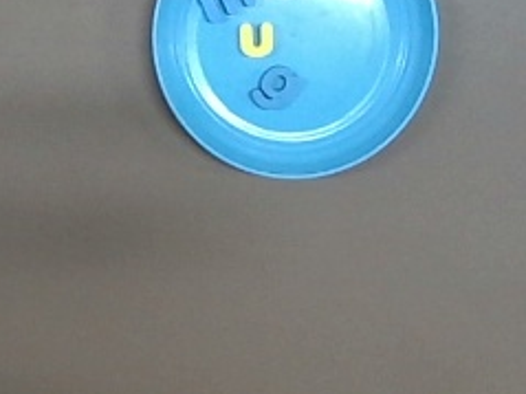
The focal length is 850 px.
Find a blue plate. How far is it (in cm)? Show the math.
Position in the image: (296, 27)
Endpoints: (152, 35), (436, 35)
Apparent size = 436 - 152 = 284 px
Actual size ≈ 19.6 cm
Distance = focal length * actual size / apparent size = 850 * 19.6 / 284 = 58.7 cm
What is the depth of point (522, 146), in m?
0.621
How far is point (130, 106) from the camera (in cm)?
62.1
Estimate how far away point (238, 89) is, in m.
0.611
